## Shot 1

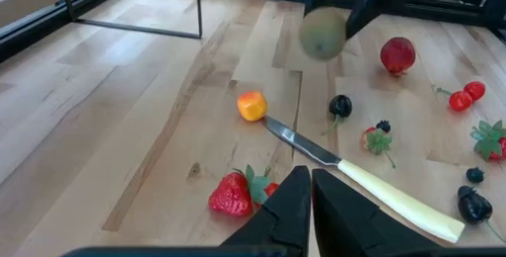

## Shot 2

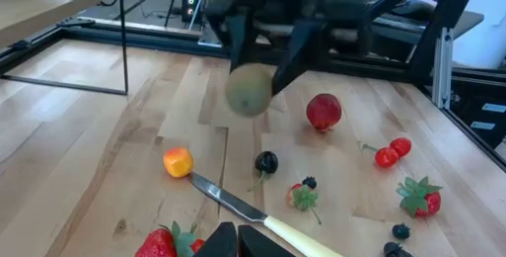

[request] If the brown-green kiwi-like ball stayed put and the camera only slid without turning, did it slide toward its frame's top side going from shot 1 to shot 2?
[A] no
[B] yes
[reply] [B] yes
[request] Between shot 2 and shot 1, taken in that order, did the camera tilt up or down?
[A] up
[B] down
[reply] [B] down
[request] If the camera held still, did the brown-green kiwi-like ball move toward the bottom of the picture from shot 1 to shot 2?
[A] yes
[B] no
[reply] [A] yes
